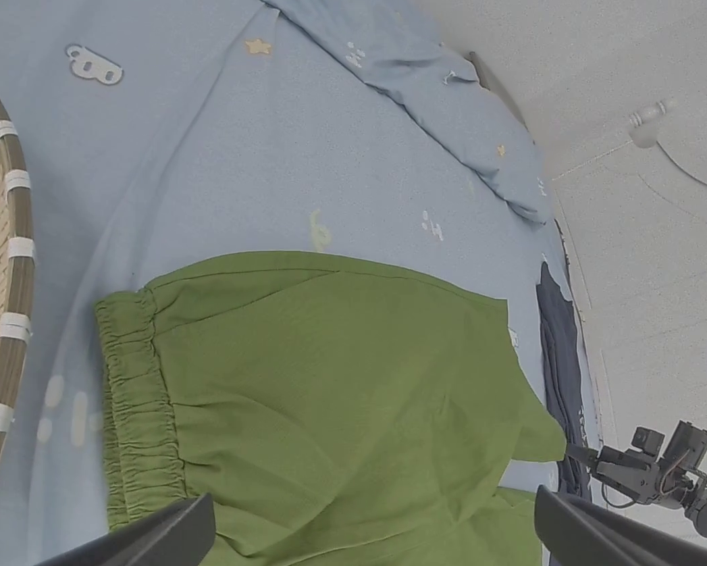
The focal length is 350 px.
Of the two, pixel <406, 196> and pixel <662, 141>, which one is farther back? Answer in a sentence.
Pixel <662, 141> is deeper.
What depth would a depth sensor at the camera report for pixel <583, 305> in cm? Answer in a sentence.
The depth is 95.8 centimetres.
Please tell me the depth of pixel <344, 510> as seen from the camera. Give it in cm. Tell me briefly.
Close to 20.6 centimetres.
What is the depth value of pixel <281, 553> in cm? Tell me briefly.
Somewhere near 16.4 centimetres.
